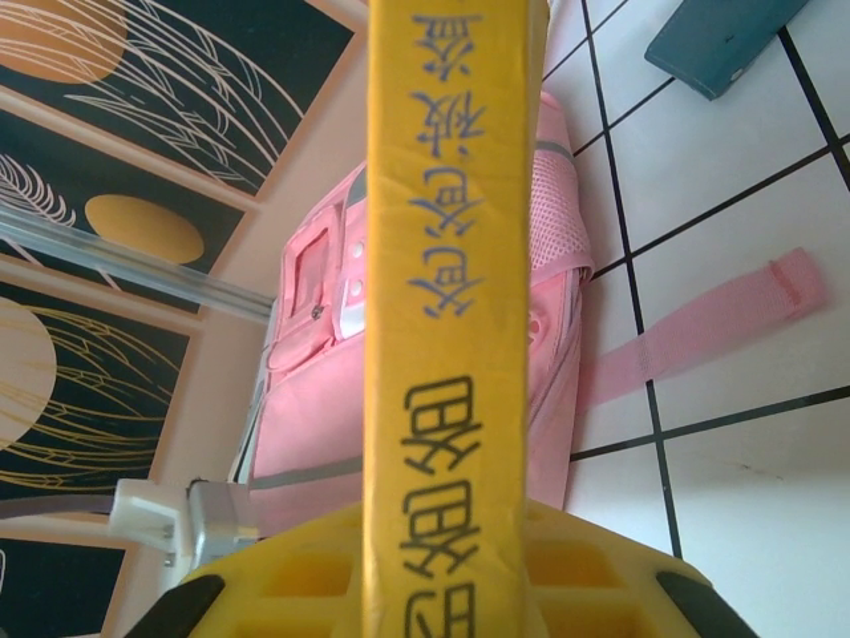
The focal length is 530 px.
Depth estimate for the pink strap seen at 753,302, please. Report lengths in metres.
0.220 metres

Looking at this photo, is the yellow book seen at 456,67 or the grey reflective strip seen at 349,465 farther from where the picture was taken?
the grey reflective strip

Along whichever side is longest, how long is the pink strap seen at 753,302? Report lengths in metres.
0.120 metres

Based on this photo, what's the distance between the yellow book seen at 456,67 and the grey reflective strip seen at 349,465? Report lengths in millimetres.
326 millimetres

